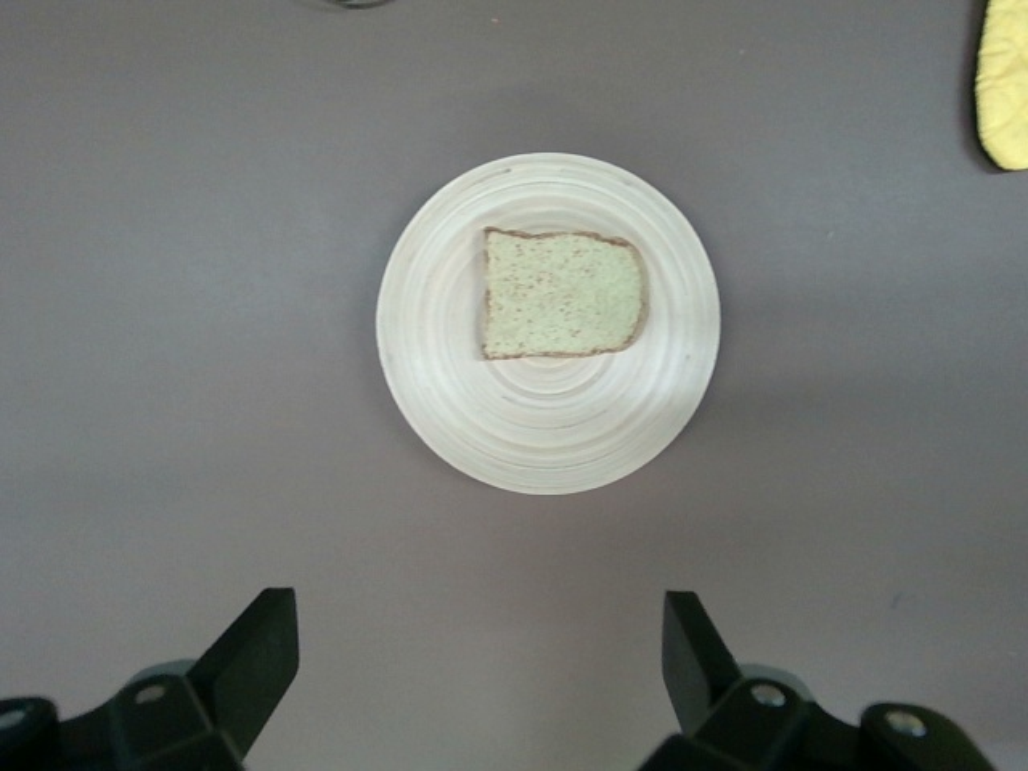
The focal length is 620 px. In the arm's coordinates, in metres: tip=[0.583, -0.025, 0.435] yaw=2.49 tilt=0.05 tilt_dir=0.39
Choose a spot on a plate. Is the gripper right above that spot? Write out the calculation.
Plate: at (540, 426)
Going straight down, the gripper lands at: (520, 397)
Gap right in the picture ≈ 0.018 m
Gap up in the picture ≈ -0.027 m
Picture right, in the arm's axes = (cos(yaw), sin(yaw)) = (cos(2.49), sin(2.49)) = (-0.795, 0.606)
Picture up, in the arm's axes = (-sin(yaw), cos(yaw)) = (-0.606, -0.795)
Move = gap right × picture right + gap up × picture up = 0.018 × (-0.795, 0.606) + (-0.027) × (-0.606, -0.795) = (0.002, 0.032) m
Target = tip + move = (0.583, -0.025) + (0.002, 0.032) = (0.585, 0.007) m
Length of the move = √(0.002² + 0.032²) = 0.032 m
Lined up (within 0.02 m)? 0.032 ≥ 0.02, so no
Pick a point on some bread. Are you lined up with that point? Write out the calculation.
Bread: at (566, 293)
Going straight down, the gripper lands at: (520, 397)
Gap right in the picture ≈ 0.042 m
Gap up in the picture ≈ 0.096 m
Picture right, in the arm's axes = (cos(yaw), sin(yaw)) = (cos(2.49), sin(2.49)) = (-0.795, 0.606)
Picture up, in the arm's axes = (-sin(yaw), cos(yaw)) = (-0.606, -0.795)
Move = gap right × picture right + gap up × picture up = 0.042 × (-0.795, 0.606) + 0.096 × (-0.606, -0.795) = (-0.092, -0.051) m
Target = tip + move = (0.583, -0.025) + (-0.092, -0.051) = (0.491, -0.076) m
Length of the move = √((-0.092)² + (-0.051)²) = 0.105 m
Lined up (within 0.02 m)? 0.105 ≥ 0.02, so no
